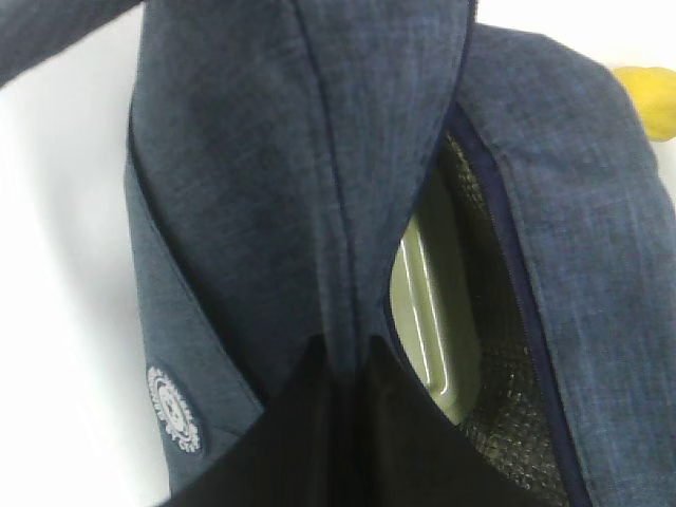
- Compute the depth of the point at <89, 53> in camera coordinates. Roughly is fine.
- Roughly 0.27 m.
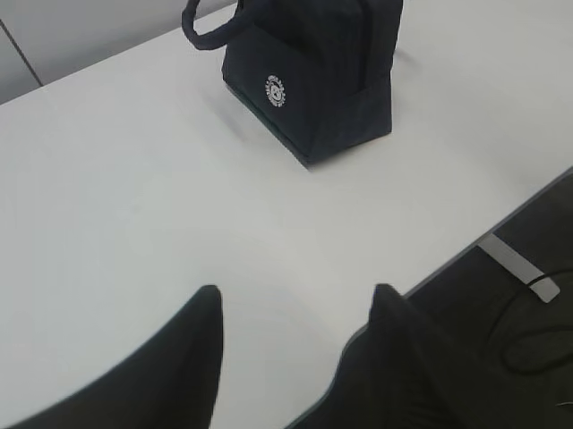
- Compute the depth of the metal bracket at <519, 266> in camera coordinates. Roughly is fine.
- Roughly 1.08 m.
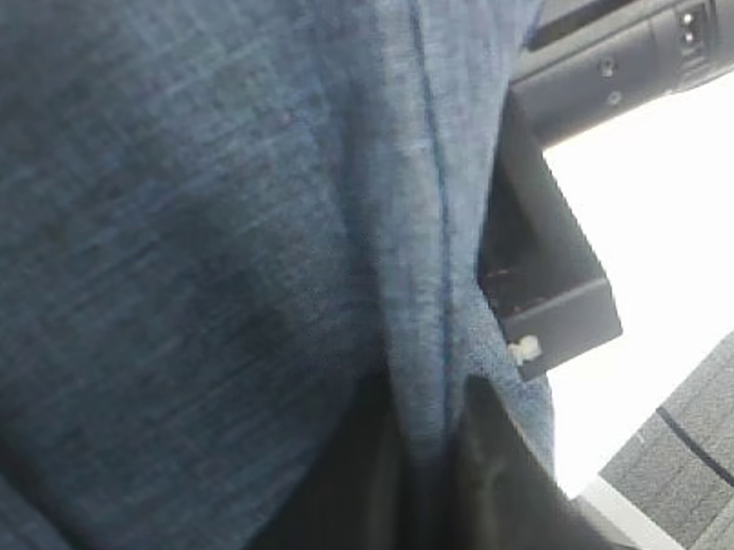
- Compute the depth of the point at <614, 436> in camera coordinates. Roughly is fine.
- Roughly 0.42 m.
